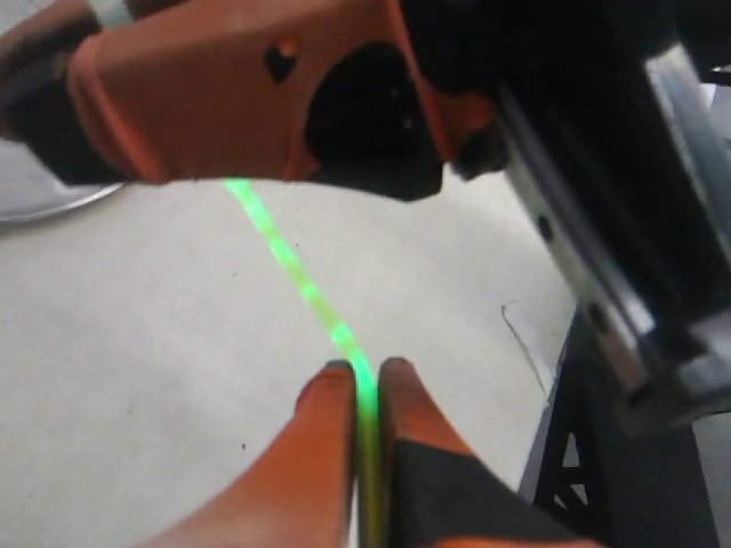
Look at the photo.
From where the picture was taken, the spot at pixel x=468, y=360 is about 40.9 cm away.
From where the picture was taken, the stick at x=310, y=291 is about 38.9 cm away.
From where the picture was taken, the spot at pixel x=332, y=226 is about 42.2 cm away.
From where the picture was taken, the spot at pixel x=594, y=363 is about 42.1 cm away.
